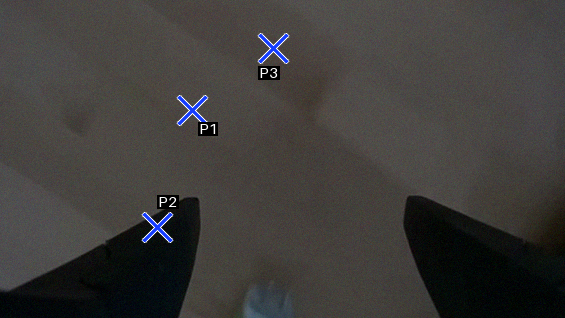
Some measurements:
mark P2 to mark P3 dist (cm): 16.1
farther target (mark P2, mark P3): mark P3
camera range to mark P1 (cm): 22.7
